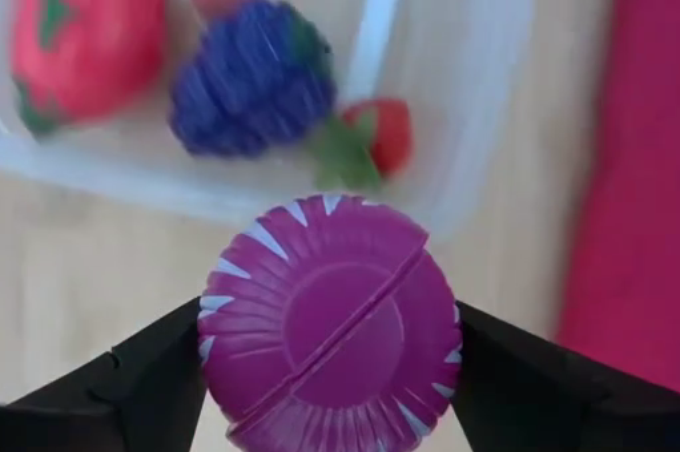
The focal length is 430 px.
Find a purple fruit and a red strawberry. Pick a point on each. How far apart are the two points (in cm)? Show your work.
Purple fruit: pixel (253, 88), depth ≈ 13.4 cm
Red strawberry: pixel (378, 117), depth ≈ 14.8 cm
Offset in the image plane ≈ 4.2 cm
Depth offset = 14.8 - 13.4 = 1.4 cm
Total distance = √(offset in the image plane² + depth offset²) = √(4.2² + 1.4²) = 4.4 cm
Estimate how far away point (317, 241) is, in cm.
8.0
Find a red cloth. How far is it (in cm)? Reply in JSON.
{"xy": [635, 314], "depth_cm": 17.9}
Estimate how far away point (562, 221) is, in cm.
18.1
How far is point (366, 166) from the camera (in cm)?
15.1
